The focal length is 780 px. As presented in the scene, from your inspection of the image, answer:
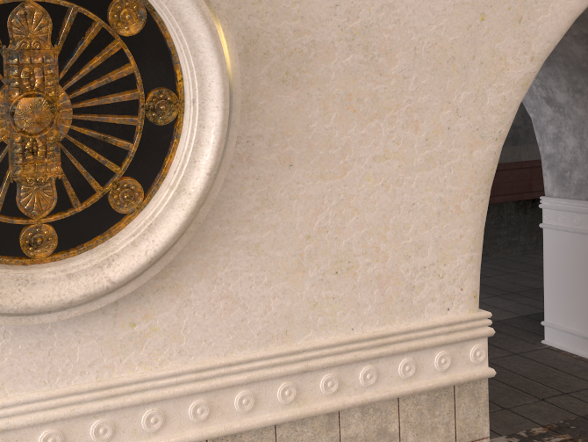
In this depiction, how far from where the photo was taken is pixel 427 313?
295 centimetres

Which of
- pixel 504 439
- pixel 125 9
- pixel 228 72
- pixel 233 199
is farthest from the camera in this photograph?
pixel 504 439

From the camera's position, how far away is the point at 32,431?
2.35m

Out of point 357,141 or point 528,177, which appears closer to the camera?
point 357,141

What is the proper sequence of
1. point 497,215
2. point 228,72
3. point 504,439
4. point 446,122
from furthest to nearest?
point 497,215
point 504,439
point 446,122
point 228,72

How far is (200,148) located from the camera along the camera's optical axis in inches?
90.9

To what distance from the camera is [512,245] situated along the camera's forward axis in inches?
544

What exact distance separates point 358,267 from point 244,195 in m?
0.53

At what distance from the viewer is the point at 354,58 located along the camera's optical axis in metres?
2.50

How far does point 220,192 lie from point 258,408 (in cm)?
76

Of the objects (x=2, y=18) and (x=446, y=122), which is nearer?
(x=2, y=18)

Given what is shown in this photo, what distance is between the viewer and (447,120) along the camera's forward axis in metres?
2.77

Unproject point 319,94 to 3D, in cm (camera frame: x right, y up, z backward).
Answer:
(8, 41, -250)

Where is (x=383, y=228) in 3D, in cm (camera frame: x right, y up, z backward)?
(31, -3, -279)

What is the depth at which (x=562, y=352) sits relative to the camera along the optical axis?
6.42 meters

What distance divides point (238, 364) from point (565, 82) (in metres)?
4.26

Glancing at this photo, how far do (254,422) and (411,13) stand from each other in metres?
1.45

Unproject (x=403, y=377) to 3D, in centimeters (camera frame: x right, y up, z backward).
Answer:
(40, -57, -292)

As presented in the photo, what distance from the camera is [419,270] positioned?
2899 millimetres

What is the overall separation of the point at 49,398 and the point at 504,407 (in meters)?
3.74

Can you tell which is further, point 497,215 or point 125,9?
point 497,215

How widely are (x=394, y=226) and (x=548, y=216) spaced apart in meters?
4.04

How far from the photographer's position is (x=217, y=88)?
223cm
